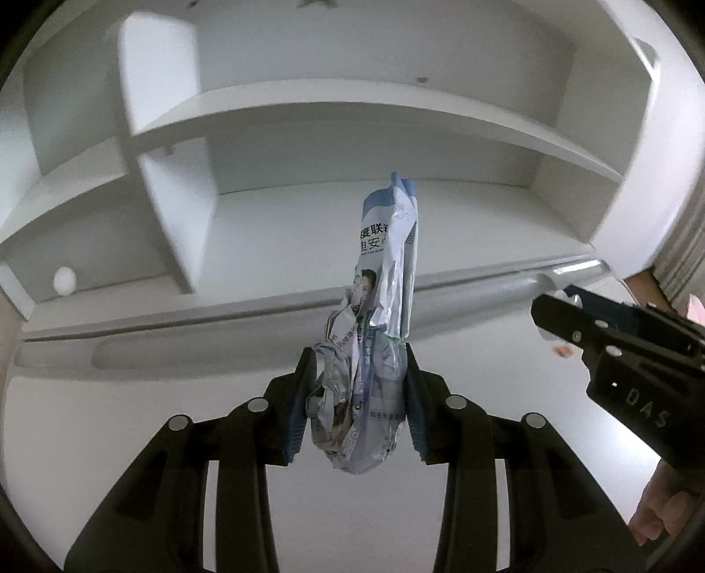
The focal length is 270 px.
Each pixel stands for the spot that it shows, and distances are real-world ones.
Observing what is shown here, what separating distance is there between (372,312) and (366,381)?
2.6 centimetres

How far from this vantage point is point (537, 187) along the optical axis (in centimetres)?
35.9

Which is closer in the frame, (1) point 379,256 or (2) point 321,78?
(1) point 379,256

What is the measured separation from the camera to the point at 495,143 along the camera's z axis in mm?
305

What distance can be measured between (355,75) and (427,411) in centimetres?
29.1

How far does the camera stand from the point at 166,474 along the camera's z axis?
4.8cm

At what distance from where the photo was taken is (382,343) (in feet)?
0.33

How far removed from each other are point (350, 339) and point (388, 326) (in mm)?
15

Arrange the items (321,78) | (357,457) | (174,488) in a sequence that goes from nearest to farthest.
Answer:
(174,488)
(357,457)
(321,78)

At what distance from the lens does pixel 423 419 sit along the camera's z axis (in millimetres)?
77

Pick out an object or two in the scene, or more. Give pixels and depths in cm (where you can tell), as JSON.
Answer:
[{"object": "crumpled printed wrapper", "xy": [379, 308], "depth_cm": 10.2}, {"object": "small orange scrap", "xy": [563, 351]}]

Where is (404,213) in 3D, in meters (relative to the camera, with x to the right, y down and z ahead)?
(0.021, -0.033, 0.111)

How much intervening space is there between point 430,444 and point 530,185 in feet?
1.53

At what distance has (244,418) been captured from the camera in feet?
0.24

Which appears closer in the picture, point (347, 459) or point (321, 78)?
point (347, 459)

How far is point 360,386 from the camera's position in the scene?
9.6 centimetres

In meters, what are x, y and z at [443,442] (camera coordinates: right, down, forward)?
(0.026, 0.044, 0.066)

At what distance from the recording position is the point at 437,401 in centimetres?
8.1
